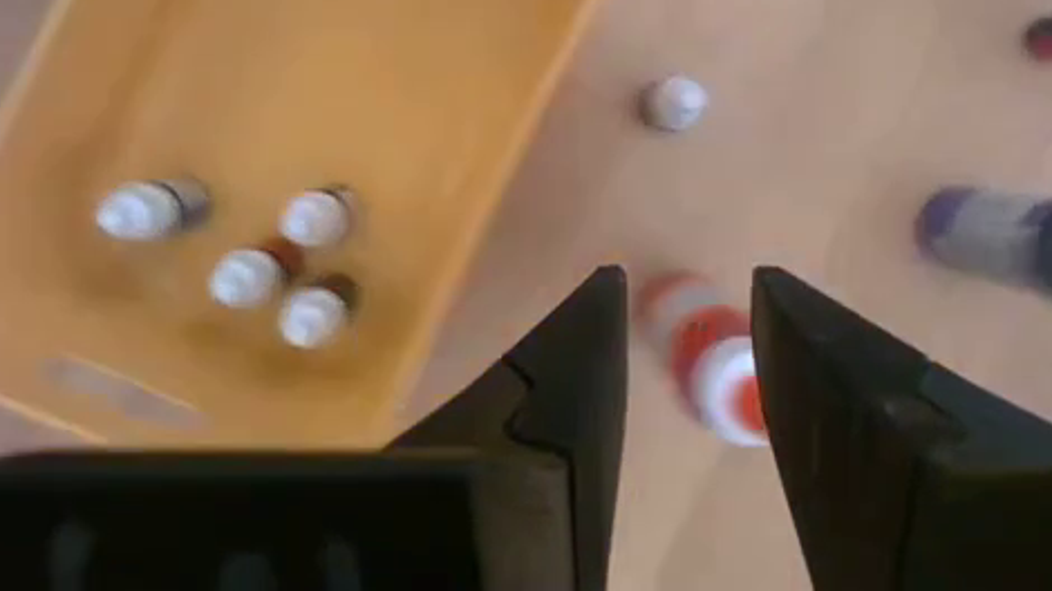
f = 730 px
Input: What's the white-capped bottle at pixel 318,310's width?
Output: Approximately 1.9 centimetres
